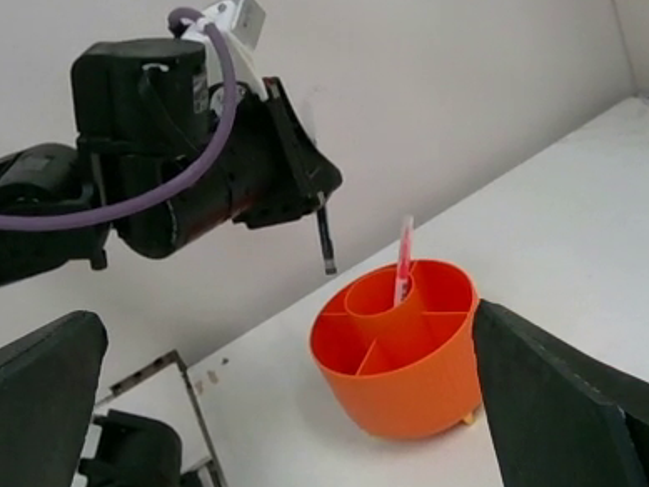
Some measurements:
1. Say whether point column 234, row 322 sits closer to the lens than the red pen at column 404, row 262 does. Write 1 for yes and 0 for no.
0
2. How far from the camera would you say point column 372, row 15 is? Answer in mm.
776 mm
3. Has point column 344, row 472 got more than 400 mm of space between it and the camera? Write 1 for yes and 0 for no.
1
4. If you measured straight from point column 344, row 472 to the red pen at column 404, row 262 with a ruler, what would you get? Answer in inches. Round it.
7 in
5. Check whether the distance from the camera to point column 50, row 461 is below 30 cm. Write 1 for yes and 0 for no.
1
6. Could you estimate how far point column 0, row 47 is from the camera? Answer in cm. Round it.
66 cm
